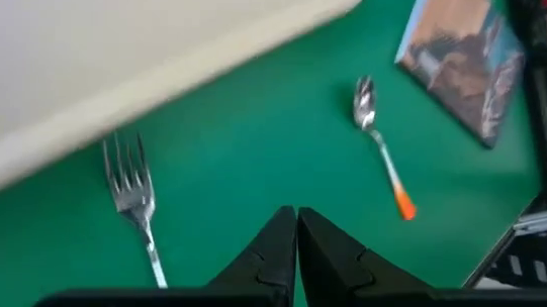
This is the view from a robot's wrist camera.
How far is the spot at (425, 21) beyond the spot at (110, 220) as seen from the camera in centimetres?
16.7 cm.
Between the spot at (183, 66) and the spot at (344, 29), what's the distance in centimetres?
17.9 cm.
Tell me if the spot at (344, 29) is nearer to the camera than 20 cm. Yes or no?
No.
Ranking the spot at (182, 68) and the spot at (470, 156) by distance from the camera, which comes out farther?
The spot at (470, 156).
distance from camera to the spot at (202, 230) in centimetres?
26.0 cm.
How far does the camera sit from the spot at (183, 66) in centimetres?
24.4 cm.
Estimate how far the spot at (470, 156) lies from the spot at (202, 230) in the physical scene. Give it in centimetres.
39.6 cm.
